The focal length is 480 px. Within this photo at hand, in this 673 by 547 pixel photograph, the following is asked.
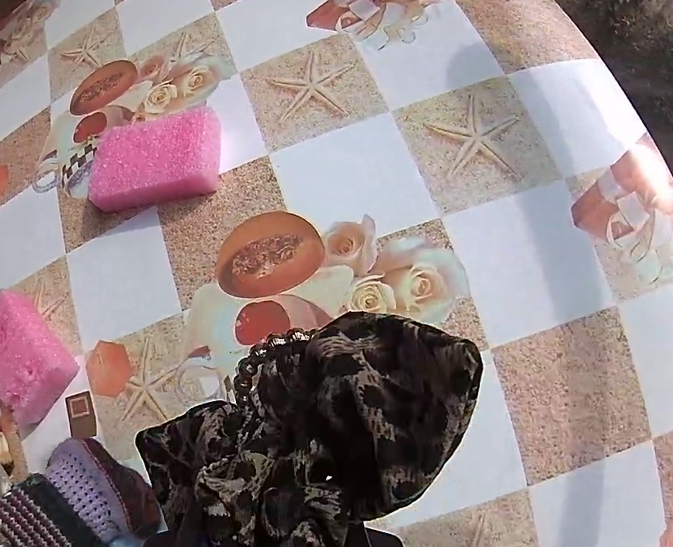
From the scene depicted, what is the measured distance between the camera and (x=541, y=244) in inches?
8.18

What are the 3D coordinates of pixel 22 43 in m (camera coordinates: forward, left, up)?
(0.312, 0.250, 0.213)

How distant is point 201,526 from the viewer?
8.5cm

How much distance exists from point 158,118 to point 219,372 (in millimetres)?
154

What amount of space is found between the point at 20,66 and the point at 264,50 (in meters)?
0.219

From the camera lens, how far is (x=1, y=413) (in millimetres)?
236

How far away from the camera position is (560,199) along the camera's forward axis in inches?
8.29

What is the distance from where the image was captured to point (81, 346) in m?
0.236

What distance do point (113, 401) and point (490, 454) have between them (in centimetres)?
18.9

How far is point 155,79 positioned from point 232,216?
0.117 m

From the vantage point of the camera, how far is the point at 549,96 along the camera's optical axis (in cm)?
22.2

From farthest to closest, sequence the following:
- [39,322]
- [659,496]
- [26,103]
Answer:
1. [26,103]
2. [39,322]
3. [659,496]

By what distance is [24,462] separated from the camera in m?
0.226

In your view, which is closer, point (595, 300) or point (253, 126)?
point (595, 300)

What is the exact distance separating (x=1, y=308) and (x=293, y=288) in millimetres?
173

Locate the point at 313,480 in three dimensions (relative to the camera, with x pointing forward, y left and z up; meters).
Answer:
(0.088, 0.004, -0.040)

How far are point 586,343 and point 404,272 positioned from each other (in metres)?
0.090

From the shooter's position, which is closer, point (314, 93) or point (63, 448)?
point (63, 448)

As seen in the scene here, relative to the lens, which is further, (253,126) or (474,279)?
(253,126)

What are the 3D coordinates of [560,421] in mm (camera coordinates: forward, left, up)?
(189, -101, -60)

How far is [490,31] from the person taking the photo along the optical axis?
0.236 metres

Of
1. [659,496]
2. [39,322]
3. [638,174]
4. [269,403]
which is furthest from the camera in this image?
[39,322]

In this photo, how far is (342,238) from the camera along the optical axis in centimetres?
22.4
